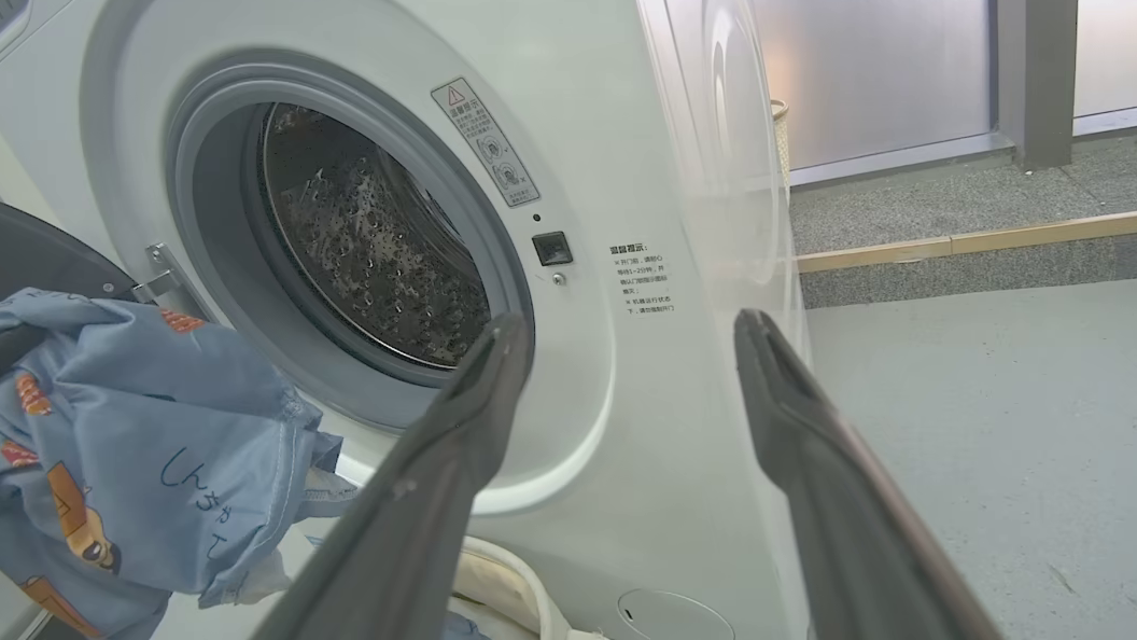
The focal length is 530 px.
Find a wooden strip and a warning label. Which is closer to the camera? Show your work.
Wooden strip: at (908, 250), depth ≈ 81.4 cm
Warning label: at (453, 97), depth ≈ 29.4 cm
Depths: 29.4 < 81.4
Answer: warning label
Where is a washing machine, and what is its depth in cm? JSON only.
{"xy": [372, 88], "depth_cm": 30.8}
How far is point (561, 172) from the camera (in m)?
0.276
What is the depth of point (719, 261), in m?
0.312
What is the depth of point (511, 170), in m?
0.304
